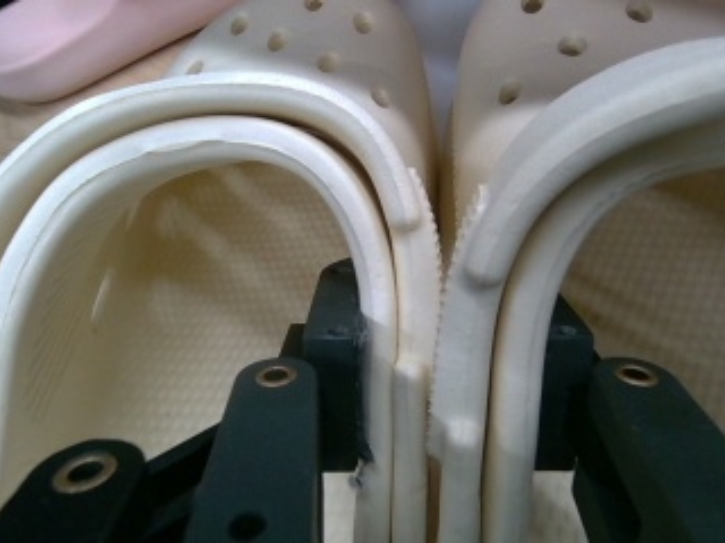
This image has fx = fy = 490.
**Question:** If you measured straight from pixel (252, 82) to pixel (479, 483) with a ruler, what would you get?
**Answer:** 7.6 cm or so.

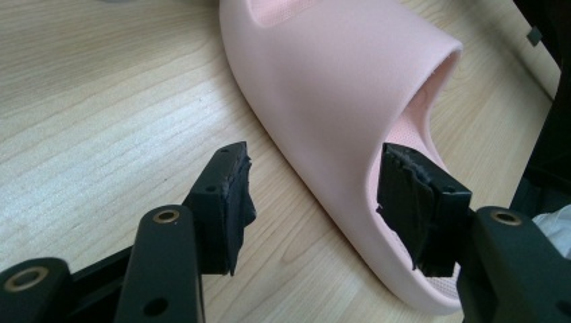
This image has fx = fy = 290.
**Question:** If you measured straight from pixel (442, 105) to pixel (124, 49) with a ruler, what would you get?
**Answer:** 26.3 cm or so.

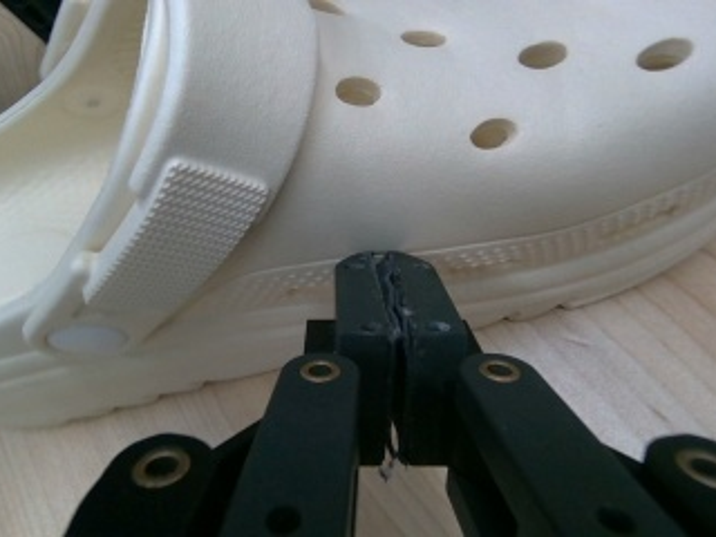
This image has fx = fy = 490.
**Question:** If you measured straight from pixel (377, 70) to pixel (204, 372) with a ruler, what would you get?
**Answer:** 9.0 cm or so.

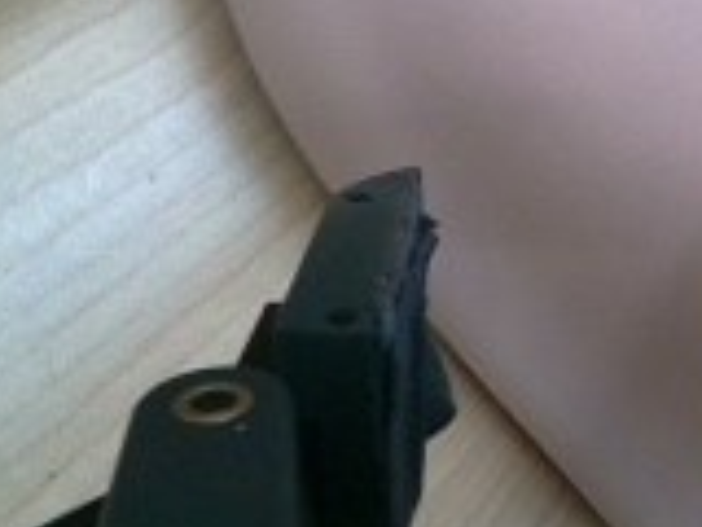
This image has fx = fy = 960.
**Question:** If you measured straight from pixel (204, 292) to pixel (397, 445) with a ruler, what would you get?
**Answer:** 8.6 cm or so.

